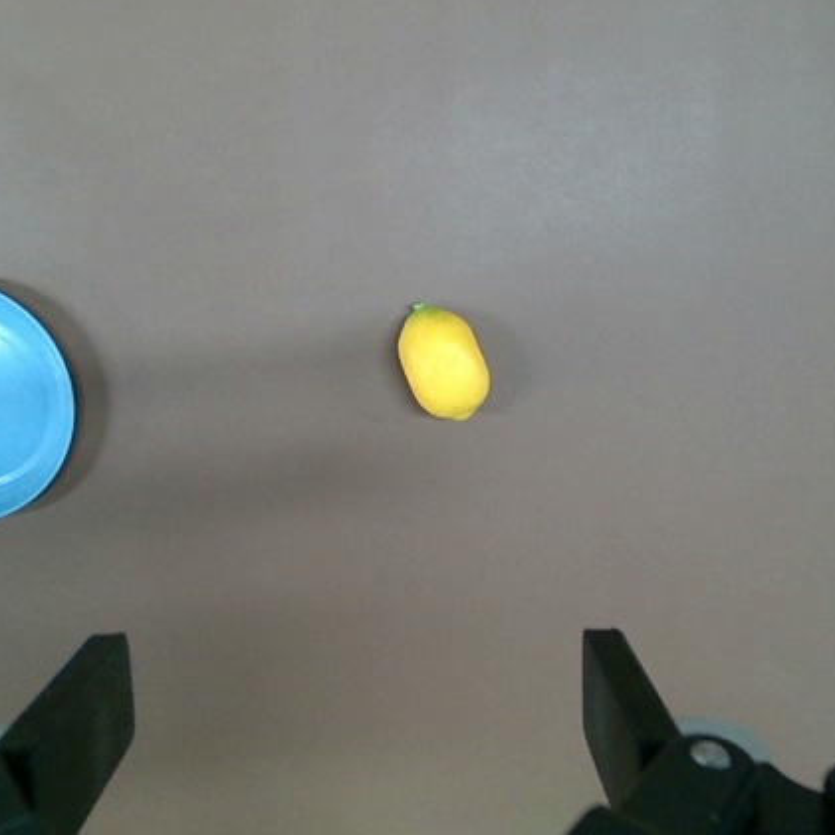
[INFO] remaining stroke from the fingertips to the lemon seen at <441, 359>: 39.3 cm
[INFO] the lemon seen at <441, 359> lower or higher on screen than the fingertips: higher
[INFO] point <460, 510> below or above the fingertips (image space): above
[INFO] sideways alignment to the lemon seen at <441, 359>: right by 3.7 cm
